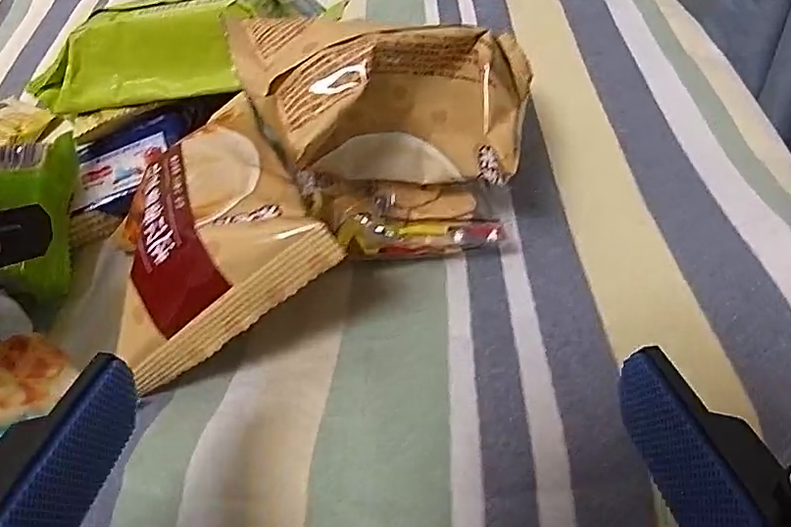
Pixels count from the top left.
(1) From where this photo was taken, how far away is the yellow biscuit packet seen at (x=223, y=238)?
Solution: Close to 6.1 inches.
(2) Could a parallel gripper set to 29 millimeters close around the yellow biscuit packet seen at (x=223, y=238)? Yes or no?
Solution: No.
